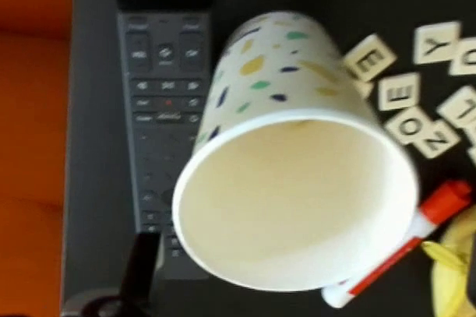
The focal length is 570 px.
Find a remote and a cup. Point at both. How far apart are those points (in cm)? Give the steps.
Remote: pixel (165, 36), depth ≈ 26.8 cm
Cup: pixel (293, 207), depth ≈ 25.9 cm
Gap across the image ≈ 9.9 cm
Depth gap = 26.8 − 25.9 = 0.9 cm
Distance = √(gap across the image² + depth gap²) = √(9.9² + 0.9²) = 9.9 cm
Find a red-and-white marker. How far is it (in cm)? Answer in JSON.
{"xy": [449, 199], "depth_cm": 33.8}
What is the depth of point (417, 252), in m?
0.384
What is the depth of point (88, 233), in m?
0.376
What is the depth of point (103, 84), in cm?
30.5
